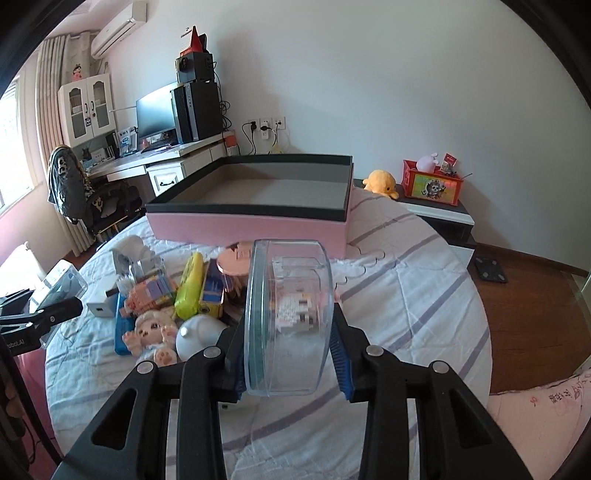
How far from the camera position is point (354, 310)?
0.18 meters

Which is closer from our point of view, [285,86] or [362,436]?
[362,436]

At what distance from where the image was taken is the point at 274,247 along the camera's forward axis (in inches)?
4.02

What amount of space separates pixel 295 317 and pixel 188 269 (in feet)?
0.55

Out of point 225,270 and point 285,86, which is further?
point 285,86

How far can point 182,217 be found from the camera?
0.26m

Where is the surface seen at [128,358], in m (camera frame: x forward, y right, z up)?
(0.146, -0.143, -0.092)

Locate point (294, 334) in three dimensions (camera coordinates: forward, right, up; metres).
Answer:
(0.083, 0.001, -0.031)

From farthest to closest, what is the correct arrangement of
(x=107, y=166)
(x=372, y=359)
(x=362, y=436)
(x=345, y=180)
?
(x=107, y=166)
(x=345, y=180)
(x=362, y=436)
(x=372, y=359)

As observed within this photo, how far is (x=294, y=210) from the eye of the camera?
22.0cm

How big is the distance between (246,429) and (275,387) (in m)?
0.06

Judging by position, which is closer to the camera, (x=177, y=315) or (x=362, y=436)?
(x=362, y=436)

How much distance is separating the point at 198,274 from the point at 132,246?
0.11m

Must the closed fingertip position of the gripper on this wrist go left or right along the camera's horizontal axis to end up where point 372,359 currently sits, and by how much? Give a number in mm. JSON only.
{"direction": "right", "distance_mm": 28}

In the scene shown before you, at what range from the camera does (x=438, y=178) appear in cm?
95.1

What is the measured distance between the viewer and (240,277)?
0.17 metres

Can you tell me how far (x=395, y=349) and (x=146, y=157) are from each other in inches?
56.53

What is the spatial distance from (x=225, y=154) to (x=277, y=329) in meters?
1.44

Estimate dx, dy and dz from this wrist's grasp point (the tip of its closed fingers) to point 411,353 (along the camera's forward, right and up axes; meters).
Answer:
(0.013, 0.089, -0.038)

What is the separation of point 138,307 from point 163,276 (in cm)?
3.7

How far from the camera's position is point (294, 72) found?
1.01 meters

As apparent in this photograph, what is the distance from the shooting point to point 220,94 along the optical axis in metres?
1.18

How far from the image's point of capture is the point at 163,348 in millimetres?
122

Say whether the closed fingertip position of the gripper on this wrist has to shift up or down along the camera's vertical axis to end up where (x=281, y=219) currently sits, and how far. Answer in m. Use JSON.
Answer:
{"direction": "up", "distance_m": 0.071}

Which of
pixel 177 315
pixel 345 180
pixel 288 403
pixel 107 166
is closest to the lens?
pixel 288 403

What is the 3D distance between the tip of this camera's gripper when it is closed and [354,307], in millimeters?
77

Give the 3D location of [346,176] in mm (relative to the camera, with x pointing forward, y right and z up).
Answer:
(401, 103, 143)
